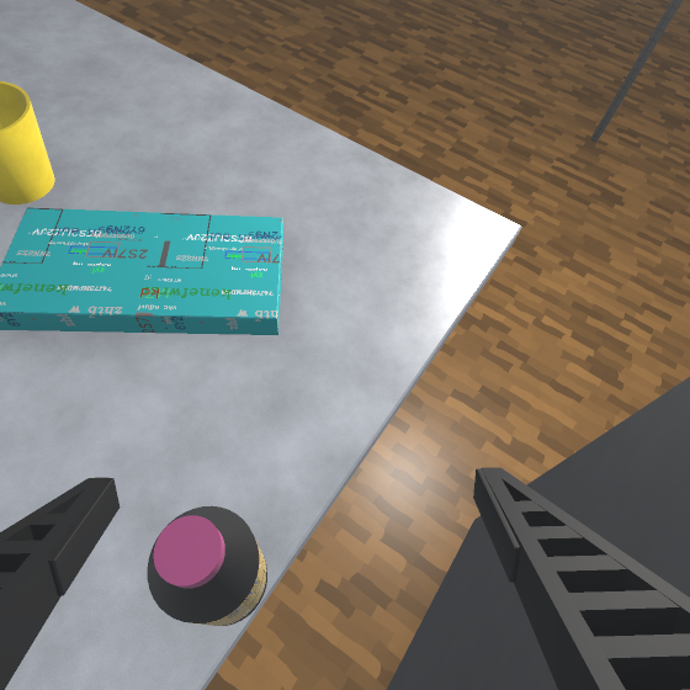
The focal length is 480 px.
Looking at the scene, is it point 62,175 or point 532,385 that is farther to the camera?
point 532,385

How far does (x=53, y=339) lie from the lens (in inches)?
16.46

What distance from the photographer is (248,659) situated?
41.77 inches

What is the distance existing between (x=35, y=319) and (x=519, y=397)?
132.8cm

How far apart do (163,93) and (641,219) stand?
1.93m

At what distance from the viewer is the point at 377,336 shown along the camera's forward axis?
446mm

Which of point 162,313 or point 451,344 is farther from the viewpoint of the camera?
point 451,344

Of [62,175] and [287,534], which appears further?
[62,175]

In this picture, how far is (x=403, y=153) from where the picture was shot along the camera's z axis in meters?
2.01

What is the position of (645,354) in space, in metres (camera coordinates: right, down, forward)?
(0.987, 0.030, 1.576)

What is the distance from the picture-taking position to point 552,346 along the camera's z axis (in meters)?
1.56

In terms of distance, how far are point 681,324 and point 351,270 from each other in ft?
5.39

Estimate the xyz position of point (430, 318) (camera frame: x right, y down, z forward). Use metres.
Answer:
(0.083, -0.026, 0.462)

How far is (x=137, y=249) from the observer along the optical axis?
44.1cm

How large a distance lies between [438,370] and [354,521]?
1.719ft

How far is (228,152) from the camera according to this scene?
0.56 metres

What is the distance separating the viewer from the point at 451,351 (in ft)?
4.99
